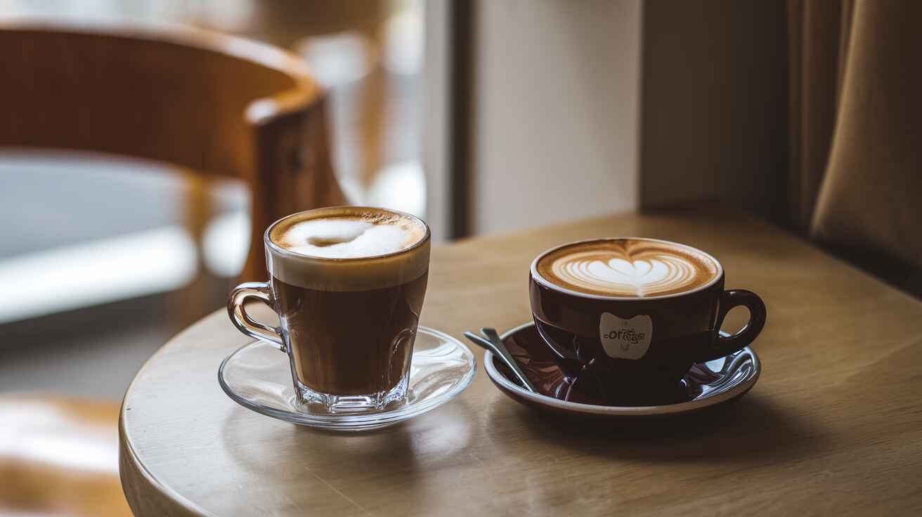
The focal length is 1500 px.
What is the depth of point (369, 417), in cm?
77.5
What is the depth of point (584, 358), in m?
0.787
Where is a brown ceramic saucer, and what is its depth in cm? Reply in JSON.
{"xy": [588, 399], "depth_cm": 79.2}
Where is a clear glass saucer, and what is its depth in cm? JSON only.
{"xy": [280, 402], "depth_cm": 79.9}
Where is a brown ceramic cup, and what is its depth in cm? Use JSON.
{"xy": [638, 322], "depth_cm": 76.3}
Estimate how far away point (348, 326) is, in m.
0.783
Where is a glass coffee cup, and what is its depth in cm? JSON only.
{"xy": [342, 302], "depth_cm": 77.6}
